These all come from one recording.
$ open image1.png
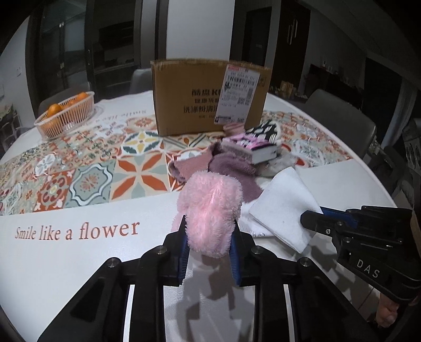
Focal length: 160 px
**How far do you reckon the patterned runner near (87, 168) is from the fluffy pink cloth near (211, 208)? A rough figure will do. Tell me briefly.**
Estimated: 27 cm.

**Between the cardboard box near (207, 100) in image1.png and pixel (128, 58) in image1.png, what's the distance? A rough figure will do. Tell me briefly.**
I'd say 356 cm.

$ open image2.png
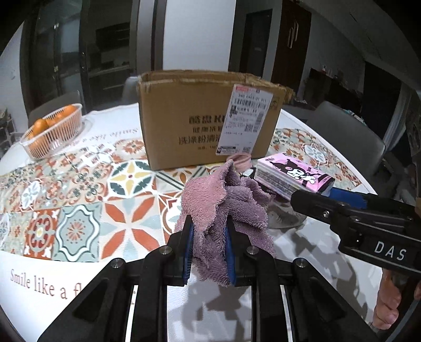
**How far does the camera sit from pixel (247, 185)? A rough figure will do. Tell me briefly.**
Approximately 13 cm.

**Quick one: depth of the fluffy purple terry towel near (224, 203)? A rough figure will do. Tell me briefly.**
Its depth is about 11 cm.

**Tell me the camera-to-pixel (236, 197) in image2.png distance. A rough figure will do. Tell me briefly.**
Roughly 12 cm.

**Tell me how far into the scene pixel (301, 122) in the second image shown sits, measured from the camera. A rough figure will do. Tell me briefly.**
Looks like 53 cm.

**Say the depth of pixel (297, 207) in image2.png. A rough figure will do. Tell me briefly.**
12 cm from the camera.

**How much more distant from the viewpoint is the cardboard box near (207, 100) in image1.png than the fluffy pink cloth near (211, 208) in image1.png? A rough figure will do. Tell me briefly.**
19 cm, approximately.

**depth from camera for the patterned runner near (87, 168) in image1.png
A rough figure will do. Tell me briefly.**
About 24 cm from the camera.

